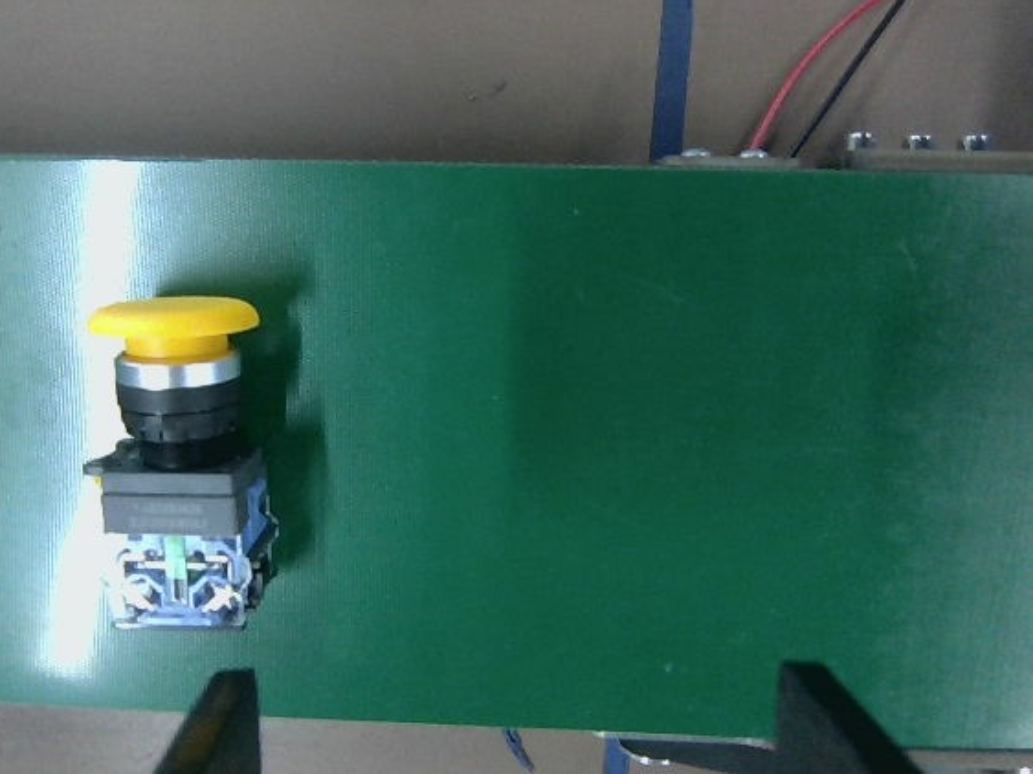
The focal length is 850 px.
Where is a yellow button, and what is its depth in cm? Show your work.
Location: (175, 327)
Edge pixels: (90, 329), (248, 329)
Size in pixels = 248 - 90 = 158 px
True size ≈ 3.5 cm
Distance = focal length * true size / size in pixels = 850 * 3.5 / 158 = 18.8 cm
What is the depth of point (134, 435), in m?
0.201
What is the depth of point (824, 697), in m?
0.129
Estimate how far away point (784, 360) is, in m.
0.217
